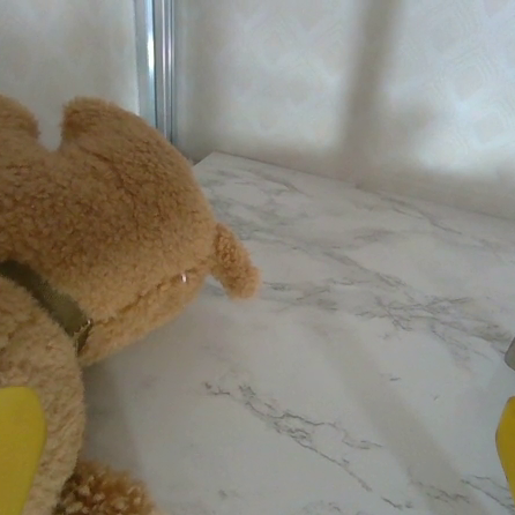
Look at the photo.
[request] How far must the fingertips go to be at the brown teddy bear located at x=46, y=256?
[reply] 0.132 m.
